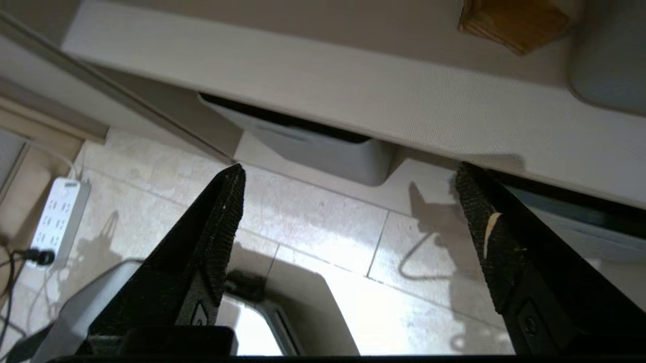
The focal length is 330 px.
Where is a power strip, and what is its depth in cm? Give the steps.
Pixel: (57, 228)
Edge pixels: (40, 218), (76, 230)
Size in the image = sqrt((76 - 40)^2 + (230 - 218)^2) = 38 px
Actual size ≈ 9.8 cm
Depth = focal length * actual size / size in the image = 330 * 9.8 / 38 = 85.1 cm
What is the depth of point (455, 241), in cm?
63.6
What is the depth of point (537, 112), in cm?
23.1
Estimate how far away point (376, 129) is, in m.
0.257
